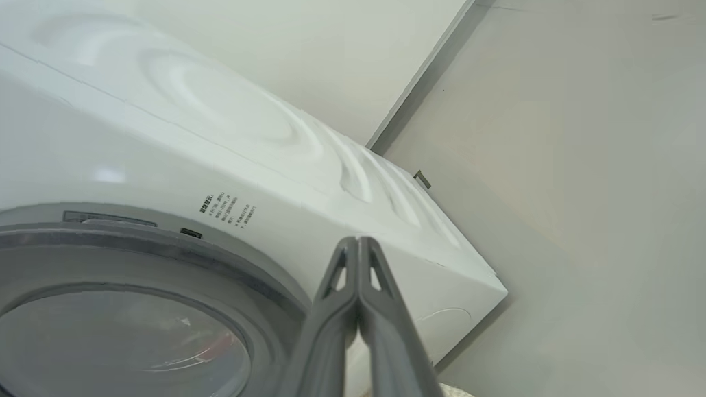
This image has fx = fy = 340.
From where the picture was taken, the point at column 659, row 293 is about 37.1 centimetres away.
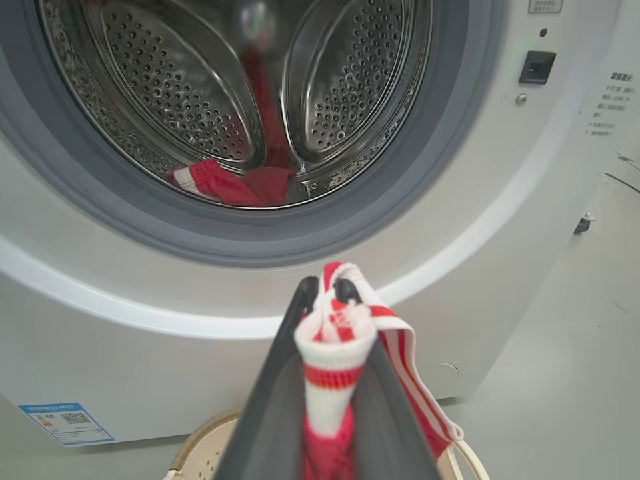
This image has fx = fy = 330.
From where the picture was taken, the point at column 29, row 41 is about 20.1 centimetres away.
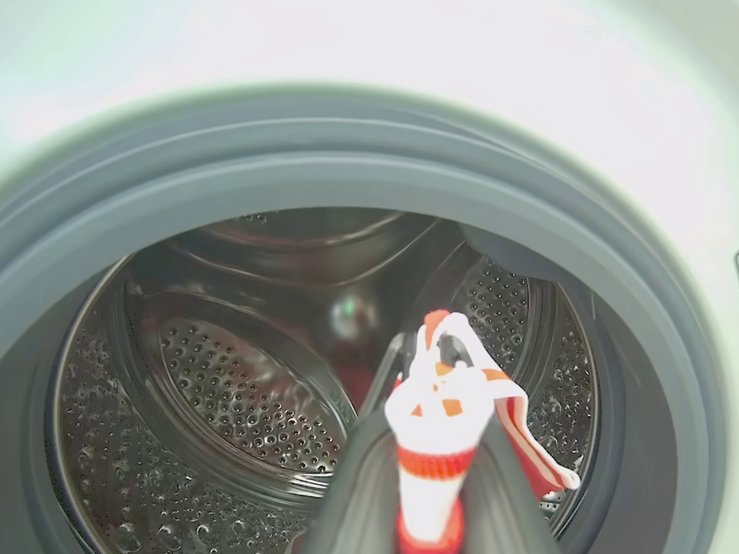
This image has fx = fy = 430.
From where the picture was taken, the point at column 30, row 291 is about 12.7 centimetres away.
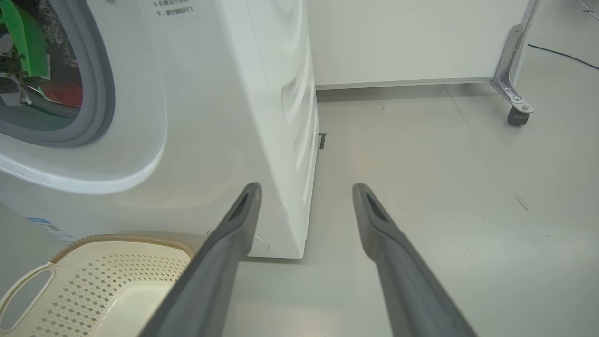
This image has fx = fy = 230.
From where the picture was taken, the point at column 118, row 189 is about 33.1 centimetres away.
